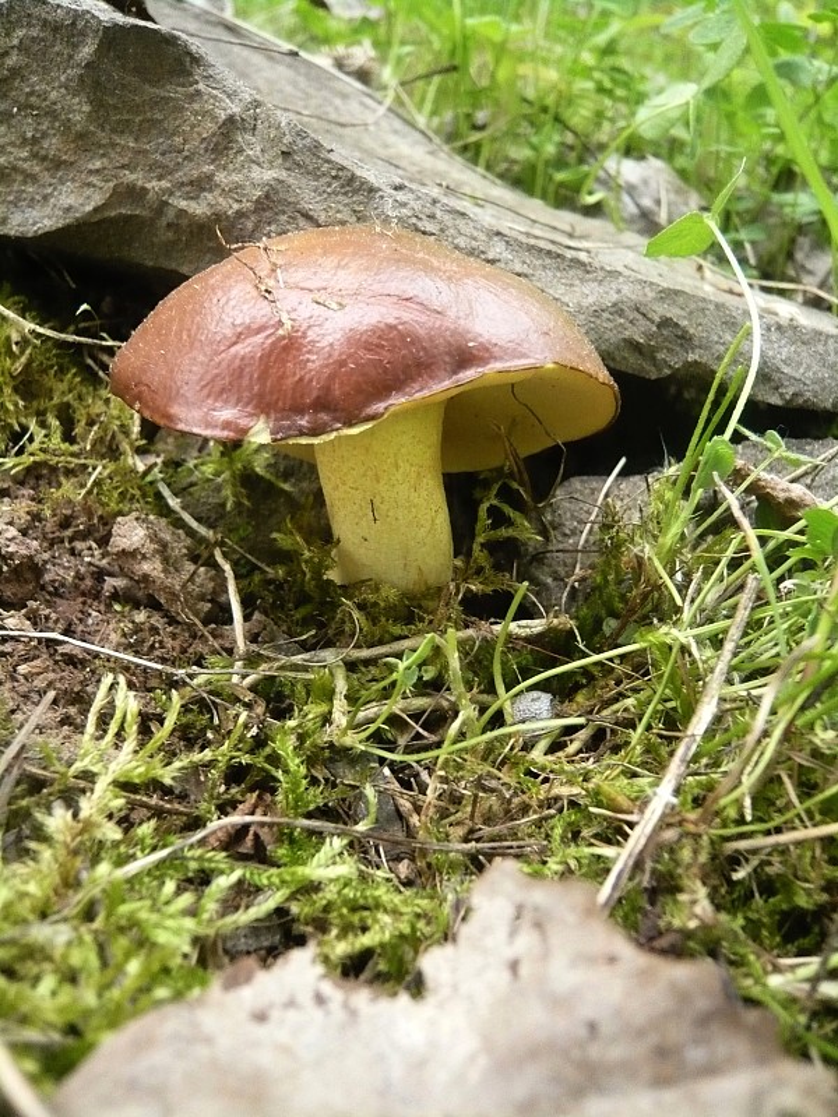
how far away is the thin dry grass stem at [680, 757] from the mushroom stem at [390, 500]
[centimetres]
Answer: 6.7
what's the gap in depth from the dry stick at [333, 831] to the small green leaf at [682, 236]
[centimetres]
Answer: 2.7
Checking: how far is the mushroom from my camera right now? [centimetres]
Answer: 15.3
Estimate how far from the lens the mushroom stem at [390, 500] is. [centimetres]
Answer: 18.8
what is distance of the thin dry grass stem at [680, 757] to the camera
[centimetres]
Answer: 14.5
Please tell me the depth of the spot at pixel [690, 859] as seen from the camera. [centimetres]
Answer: 13.9
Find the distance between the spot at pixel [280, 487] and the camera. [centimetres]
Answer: 21.7
